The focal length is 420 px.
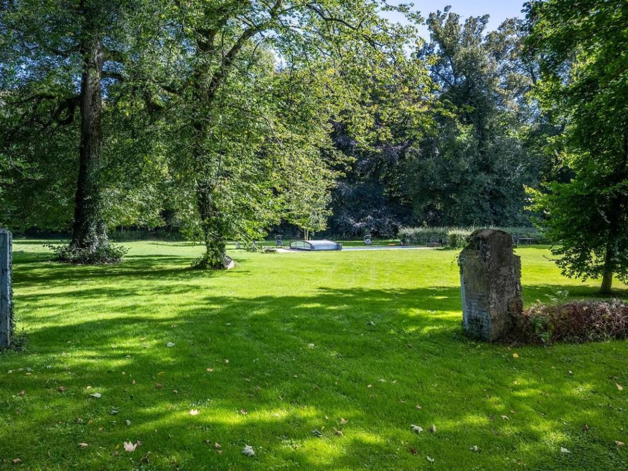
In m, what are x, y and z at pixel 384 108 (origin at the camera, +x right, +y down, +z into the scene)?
(2.19, -3.95, 13.14)

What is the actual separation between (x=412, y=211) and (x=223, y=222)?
126 feet

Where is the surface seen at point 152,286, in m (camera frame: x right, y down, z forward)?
(-4.79, 1.50, 12.19)

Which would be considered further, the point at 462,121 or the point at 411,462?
the point at 462,121

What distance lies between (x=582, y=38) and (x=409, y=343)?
7.24 metres

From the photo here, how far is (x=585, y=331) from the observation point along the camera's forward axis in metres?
7.11

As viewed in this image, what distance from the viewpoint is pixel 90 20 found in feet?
44.0

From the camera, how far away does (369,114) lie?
559 inches

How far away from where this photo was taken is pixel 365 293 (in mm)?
11557

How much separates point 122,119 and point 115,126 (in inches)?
39.5

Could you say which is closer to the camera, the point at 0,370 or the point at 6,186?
the point at 0,370

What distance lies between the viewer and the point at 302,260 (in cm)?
2104

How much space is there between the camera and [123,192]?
13868 mm

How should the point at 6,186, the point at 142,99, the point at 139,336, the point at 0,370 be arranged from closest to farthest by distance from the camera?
the point at 0,370 → the point at 139,336 → the point at 142,99 → the point at 6,186

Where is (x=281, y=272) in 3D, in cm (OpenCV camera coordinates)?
(-126, 141, 1600)

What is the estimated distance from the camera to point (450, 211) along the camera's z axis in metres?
45.4

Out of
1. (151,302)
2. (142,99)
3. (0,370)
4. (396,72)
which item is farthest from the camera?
(142,99)

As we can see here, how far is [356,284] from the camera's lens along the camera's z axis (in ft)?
44.0

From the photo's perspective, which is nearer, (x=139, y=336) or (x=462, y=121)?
(x=139, y=336)

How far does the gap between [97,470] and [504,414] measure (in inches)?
155

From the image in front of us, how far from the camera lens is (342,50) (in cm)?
1303

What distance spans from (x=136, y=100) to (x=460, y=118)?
134ft

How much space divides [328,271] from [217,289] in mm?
6071
